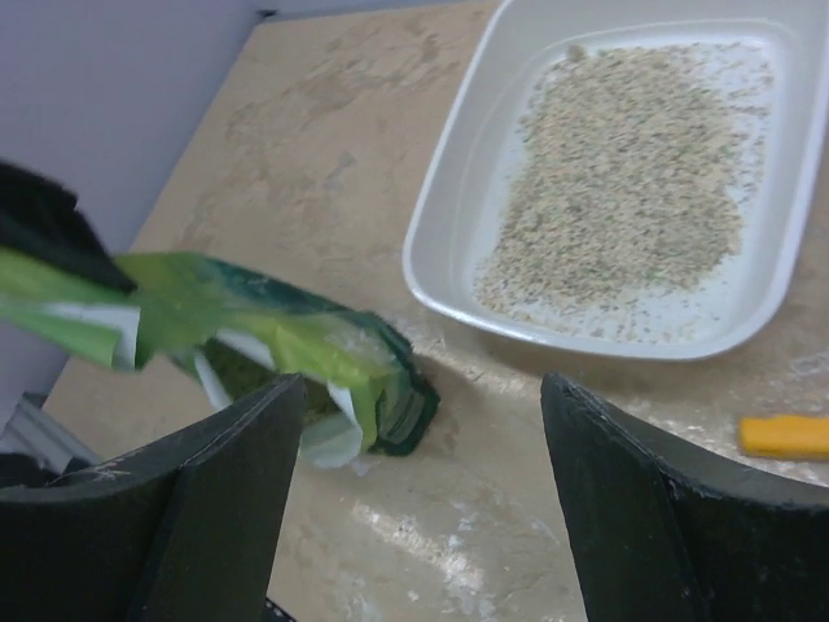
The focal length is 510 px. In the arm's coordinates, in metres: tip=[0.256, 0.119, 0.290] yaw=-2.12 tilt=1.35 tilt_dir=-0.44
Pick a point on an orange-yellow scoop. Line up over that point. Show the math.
Orange-yellow scoop: pixel (786, 437)
Where the gripper would land: (593, 490)
Gap right in the image ≈ 0.125 m
Gap up in the image ≈ 0.022 m
Image right, in the arm's axes = (cos(yaw), sin(yaw)) = (cos(-2.12), sin(-2.12)) = (-0.522, -0.853)
Image up, in the arm's axes = (-sin(yaw), cos(yaw)) = (0.853, -0.522)
Move = gap right × image right + gap up × image up = 0.125 × (-0.522, -0.853) + 0.022 × (0.853, -0.522) = (-0.046, -0.118) m
New position = tip + move = (0.256, 0.119) + (-0.046, -0.118) = (0.210, 0.001) m
Distance to move = √((-0.046)² + (-0.118)²) = 0.127 m
Lined up before moving (within 0.02 m)? 0.127 ≥ 0.02, so no
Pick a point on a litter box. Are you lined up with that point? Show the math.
Litter box: pixel (697, 323)
Where the gripper would land: (593, 490)
Gap right in the image ≈ 0.093 m
Gap up in the image ≈ 0.114 m
Image right, in the arm's axes = (cos(yaw), sin(yaw)) = (cos(-2.12), sin(-2.12)) = (-0.522, -0.853)
Image up, in the arm's axes = (-sin(yaw), cos(yaw)) = (0.853, -0.522)
Move = gap right × image right + gap up × image up = 0.093 × (-0.522, -0.853) + 0.114 × (0.853, -0.522) = (0.049, -0.139) m
New position = tip + move = (0.256, 0.119) + (0.049, -0.139) = (0.305, -0.020) m
Distance to move = √(0.049² + (-0.139)²) = 0.147 m
Lined up (within 0.02 m)? 0.147 ≥ 0.02, so no
